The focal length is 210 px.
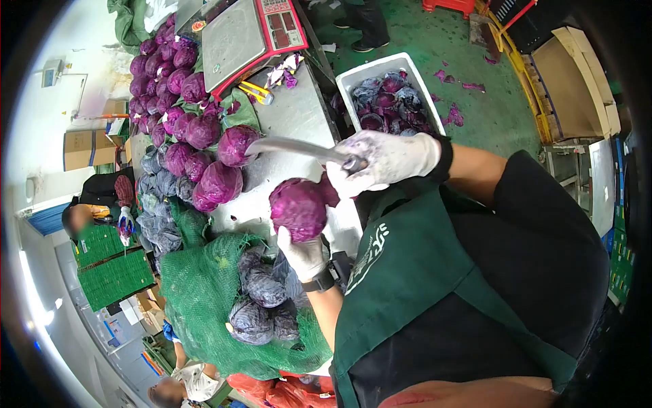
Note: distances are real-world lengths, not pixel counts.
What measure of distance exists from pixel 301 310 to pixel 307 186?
37.5 cm

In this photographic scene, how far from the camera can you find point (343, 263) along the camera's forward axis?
39.6 centimetres

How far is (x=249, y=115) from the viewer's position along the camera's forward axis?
0.540 meters

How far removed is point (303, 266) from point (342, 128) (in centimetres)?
86.1

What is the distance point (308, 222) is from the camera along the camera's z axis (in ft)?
1.094

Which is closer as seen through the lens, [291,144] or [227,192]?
[291,144]

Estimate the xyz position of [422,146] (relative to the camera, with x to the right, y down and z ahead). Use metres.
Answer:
(0.119, -0.064, 0.225)

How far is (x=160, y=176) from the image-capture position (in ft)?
2.120

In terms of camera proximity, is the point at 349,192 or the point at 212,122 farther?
the point at 212,122

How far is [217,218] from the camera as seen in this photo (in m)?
0.682

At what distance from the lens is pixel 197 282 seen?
0.511 meters

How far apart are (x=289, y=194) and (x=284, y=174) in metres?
0.222

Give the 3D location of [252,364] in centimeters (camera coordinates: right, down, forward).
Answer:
(-29.3, 68.5, 63.0)

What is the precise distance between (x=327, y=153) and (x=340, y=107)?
0.942m

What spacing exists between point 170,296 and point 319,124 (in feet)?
2.344

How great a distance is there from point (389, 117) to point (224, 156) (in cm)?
80.2

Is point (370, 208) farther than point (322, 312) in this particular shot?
Yes

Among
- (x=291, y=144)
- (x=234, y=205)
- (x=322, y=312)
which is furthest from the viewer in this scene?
(x=234, y=205)

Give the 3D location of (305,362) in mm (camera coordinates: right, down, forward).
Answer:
(-55, 531, 530)

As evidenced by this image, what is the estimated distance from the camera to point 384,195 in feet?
1.662

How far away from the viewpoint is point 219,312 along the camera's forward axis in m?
0.507

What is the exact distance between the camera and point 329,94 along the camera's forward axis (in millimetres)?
1031

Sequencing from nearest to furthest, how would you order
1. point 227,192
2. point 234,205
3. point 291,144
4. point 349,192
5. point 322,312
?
point 291,144, point 349,192, point 322,312, point 227,192, point 234,205
